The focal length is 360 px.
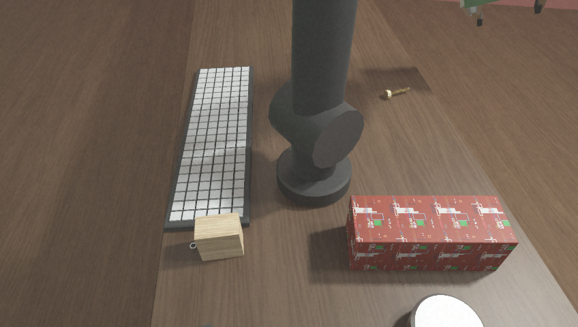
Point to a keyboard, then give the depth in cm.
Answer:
[215,150], 65.6 cm

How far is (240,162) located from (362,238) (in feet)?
0.88

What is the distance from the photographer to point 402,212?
47.9 cm

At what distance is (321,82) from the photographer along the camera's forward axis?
440 millimetres

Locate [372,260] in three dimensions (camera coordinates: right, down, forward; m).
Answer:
(0.111, 0.129, 0.484)

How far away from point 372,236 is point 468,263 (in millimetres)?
144

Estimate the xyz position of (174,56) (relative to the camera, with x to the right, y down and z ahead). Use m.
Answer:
(-0.688, -0.647, 2.194)

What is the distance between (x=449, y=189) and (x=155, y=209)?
3.744ft

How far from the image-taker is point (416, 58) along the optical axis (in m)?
2.09

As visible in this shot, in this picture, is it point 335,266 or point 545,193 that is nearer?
point 335,266

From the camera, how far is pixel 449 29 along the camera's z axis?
7.597 feet

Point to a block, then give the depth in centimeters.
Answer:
(219, 236), 48.2 centimeters

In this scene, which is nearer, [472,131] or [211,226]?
[211,226]

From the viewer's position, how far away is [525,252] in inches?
20.31

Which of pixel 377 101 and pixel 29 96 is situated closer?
pixel 377 101

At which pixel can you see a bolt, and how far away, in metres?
(390, 93), 0.751 metres

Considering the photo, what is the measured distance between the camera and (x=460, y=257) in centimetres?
47.2

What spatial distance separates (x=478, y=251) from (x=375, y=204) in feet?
0.45

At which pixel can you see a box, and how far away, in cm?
(428,233), 45.6 cm

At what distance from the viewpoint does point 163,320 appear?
0.47m

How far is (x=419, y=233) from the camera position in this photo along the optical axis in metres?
0.46
